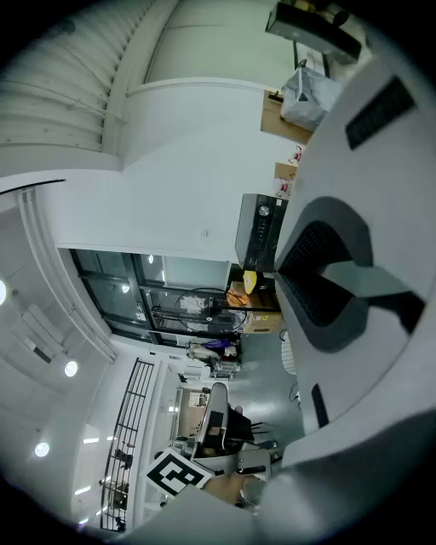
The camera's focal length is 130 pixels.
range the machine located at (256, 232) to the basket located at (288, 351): 1.05 m.
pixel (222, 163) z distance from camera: 1.20 m.
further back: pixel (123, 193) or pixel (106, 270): Pixel (106, 270).
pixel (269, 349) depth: 1.85 m.
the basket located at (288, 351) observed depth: 0.94 m.
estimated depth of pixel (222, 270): 2.37 m.
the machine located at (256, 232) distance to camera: 0.87 m.
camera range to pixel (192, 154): 1.15 m.
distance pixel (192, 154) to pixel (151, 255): 1.80 m.
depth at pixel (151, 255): 2.30 m.
